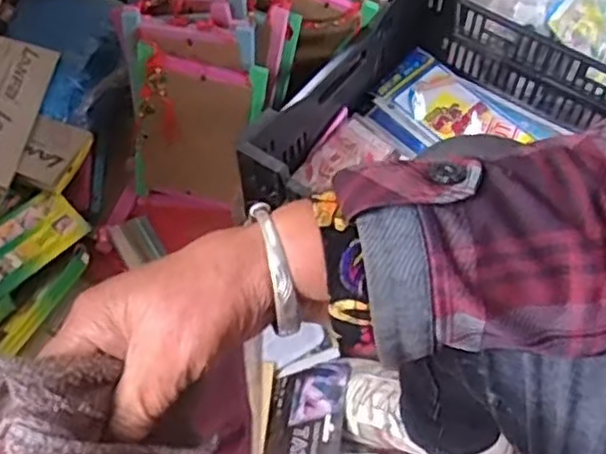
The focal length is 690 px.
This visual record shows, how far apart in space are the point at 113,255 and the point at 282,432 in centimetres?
31.8

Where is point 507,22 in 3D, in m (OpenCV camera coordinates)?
(0.276, -0.275, 0.902)

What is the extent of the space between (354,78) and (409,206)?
676mm

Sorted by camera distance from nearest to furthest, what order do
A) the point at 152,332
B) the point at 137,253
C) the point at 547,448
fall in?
1. the point at 152,332
2. the point at 547,448
3. the point at 137,253

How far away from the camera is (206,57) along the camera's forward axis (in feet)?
2.668

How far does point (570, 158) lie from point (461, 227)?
0.234ft

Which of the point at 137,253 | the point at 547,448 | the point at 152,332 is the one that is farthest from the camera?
the point at 137,253

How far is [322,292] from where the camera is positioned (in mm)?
318

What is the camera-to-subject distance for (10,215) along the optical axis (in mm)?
823

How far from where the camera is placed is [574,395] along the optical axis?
16.00 inches

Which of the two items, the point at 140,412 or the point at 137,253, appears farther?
the point at 137,253

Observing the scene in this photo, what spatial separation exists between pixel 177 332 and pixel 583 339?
0.654 feet

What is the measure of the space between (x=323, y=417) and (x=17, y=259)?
0.382 metres

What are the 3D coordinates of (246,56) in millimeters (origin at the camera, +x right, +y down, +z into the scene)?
(-66, -201, 808)

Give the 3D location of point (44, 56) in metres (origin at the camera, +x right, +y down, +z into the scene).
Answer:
(-0.331, -0.219, 0.896)

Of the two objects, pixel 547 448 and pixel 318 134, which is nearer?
pixel 547 448

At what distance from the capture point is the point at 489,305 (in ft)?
1.076

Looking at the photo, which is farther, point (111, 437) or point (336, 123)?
point (336, 123)

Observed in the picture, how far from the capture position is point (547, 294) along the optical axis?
0.327 meters

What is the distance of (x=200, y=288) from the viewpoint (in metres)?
0.298

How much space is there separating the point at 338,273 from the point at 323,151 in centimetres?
63.0

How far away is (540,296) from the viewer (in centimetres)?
32.7

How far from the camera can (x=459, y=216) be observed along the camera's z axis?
0.320 m
